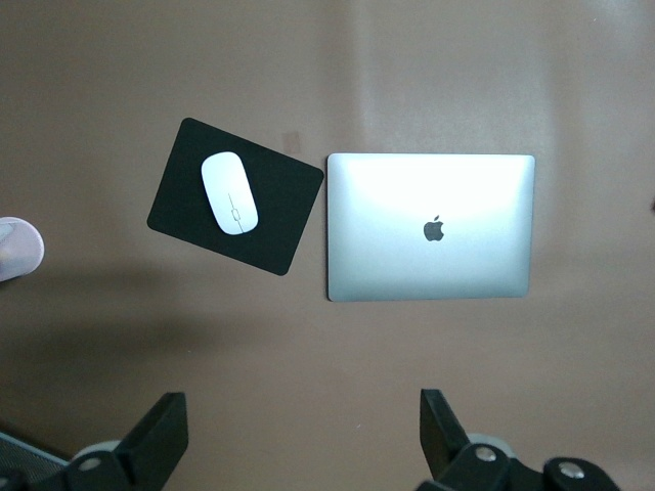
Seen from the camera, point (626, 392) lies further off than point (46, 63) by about 12 centimeters.
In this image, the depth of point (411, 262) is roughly 58 centimeters.
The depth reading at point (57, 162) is 53 centimeters.
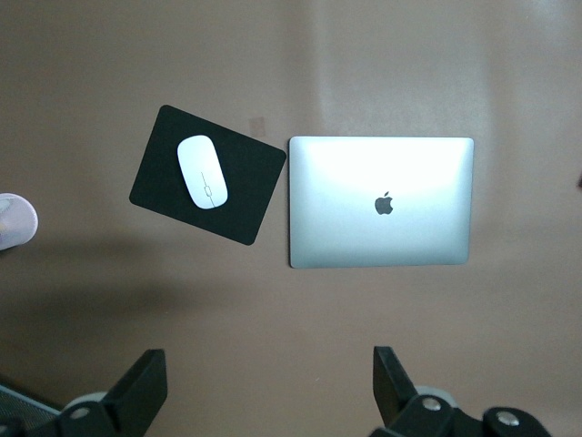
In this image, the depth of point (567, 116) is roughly 59 centimeters.
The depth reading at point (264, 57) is 54 centimeters.
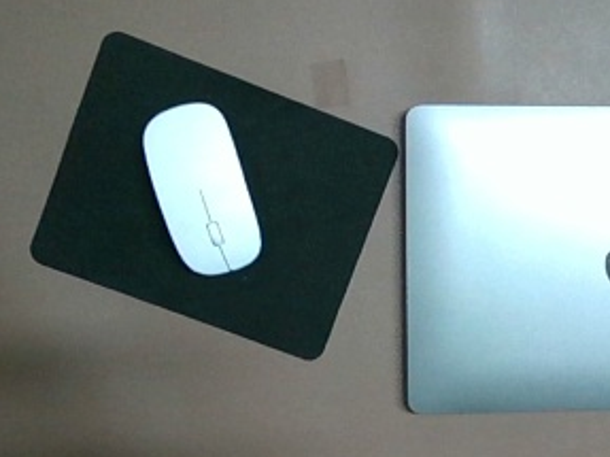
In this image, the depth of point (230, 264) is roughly 56 centimeters.
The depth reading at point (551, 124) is 55 centimeters.
